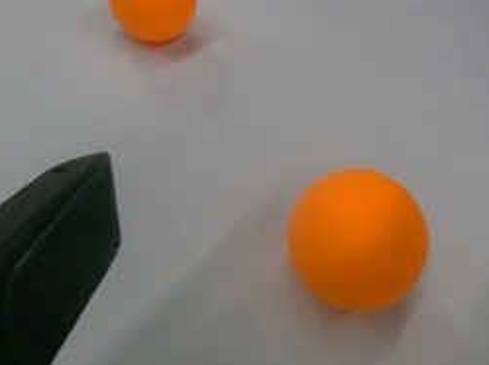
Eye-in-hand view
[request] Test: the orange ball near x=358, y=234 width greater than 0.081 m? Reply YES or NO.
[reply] NO
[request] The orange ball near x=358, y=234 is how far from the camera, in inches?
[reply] I'd say 4.2 in.
